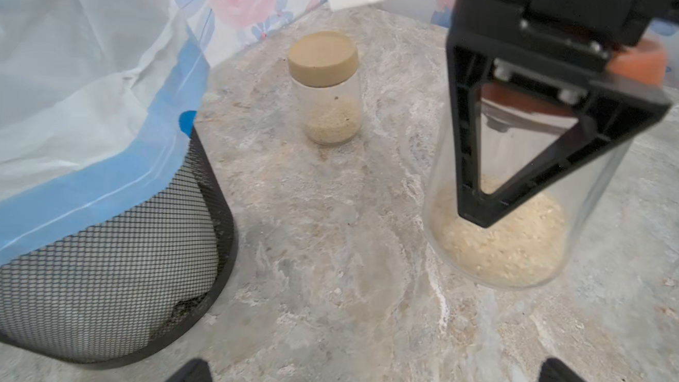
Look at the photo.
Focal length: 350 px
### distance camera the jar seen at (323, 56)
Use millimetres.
382

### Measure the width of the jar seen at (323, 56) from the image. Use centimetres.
7.6

